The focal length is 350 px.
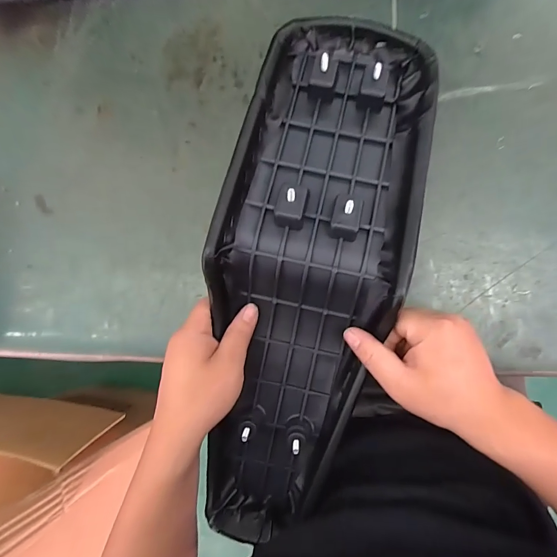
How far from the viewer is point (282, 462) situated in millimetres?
361

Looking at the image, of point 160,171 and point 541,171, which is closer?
point 541,171

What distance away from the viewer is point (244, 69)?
428mm

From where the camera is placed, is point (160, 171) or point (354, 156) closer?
point (354, 156)

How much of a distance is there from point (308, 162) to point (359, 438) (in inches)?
11.56

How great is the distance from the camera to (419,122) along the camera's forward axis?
0.311 m

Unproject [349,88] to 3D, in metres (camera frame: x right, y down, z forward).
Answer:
(0.073, -0.191, 0.349)

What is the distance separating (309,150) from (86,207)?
0.308 m

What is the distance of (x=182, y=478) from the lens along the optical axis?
0.983 feet

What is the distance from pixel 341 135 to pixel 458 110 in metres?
0.145

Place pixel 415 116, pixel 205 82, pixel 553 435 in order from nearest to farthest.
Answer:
1. pixel 553 435
2. pixel 415 116
3. pixel 205 82

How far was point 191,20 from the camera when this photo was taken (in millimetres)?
451

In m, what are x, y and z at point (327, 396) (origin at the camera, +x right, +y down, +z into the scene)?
(0.051, 0.119, 0.352)

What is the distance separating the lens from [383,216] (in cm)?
31.0

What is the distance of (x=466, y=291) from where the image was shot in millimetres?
359

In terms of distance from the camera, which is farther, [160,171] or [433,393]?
[160,171]

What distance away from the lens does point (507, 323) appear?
0.350m

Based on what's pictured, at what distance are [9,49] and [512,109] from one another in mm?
672

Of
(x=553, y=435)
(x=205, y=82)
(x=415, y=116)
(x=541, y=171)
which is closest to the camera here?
(x=553, y=435)

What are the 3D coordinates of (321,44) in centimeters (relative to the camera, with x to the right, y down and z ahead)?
(4.6, -24.0, 35.9)

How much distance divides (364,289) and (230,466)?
0.232 meters

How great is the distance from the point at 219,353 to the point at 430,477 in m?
0.251

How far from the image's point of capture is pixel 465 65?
37.1 cm
